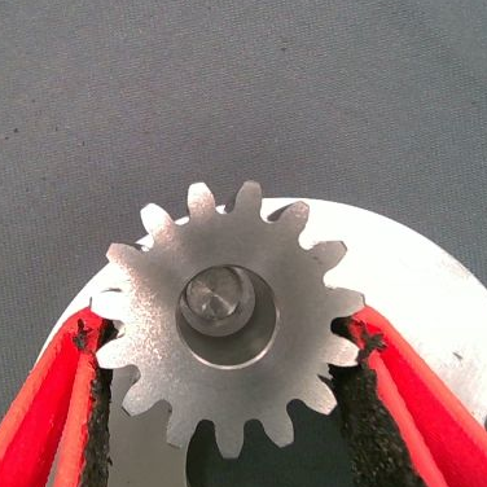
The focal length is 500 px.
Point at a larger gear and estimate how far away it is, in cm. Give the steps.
Position in the image: (213, 270)
Endpoints: (117, 282), (355, 359)
Size in the image = √((355 - 117)² + (359 - 282)²) = 250 px
Actual size ≈ 3.8 cm
Distance = focal length × actual size / size in the image = 500 × 3.8 / 250 = 7.6 cm
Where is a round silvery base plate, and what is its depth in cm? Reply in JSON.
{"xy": [408, 277], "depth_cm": 12.8}
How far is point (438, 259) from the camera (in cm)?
13.0
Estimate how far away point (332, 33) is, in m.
0.135
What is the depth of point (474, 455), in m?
0.060
